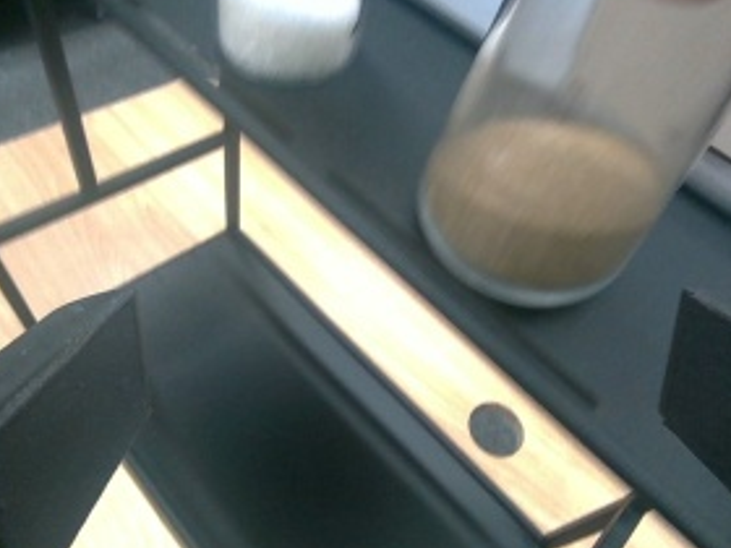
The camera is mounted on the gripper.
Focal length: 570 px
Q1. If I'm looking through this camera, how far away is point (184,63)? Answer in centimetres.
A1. Depth: 20.3 cm.

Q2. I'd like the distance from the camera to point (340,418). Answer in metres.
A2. Maybe 0.436 m.

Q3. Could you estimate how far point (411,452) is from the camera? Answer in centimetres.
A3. The depth is 43.0 cm.

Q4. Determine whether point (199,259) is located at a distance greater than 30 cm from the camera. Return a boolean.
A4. True

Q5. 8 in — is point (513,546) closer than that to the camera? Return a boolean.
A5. False

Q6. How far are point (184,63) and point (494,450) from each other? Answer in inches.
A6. Straight line: 14.4 in.

